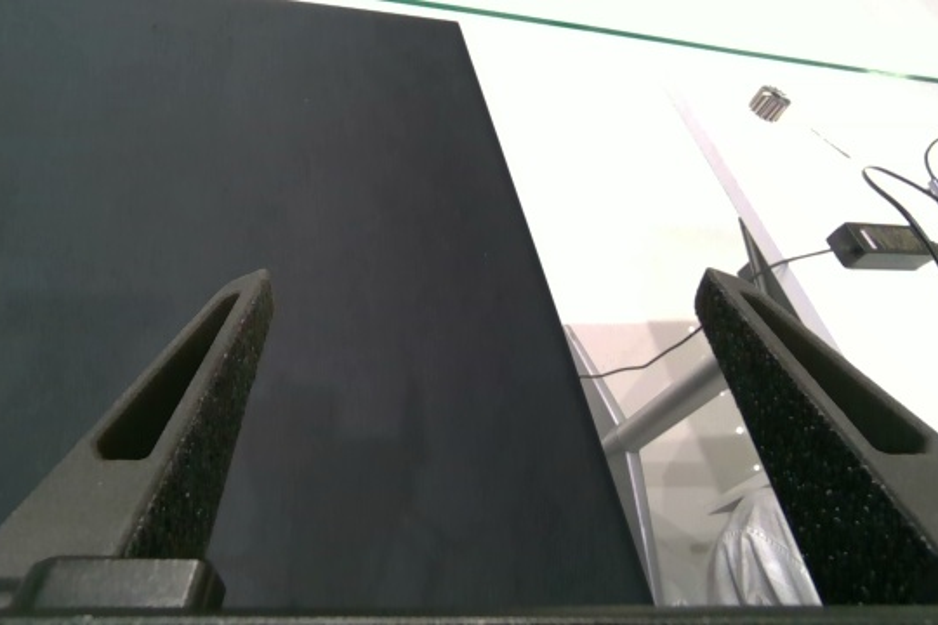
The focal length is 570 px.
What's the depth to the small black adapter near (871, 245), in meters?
0.650 m
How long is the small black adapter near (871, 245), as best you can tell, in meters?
0.114 m
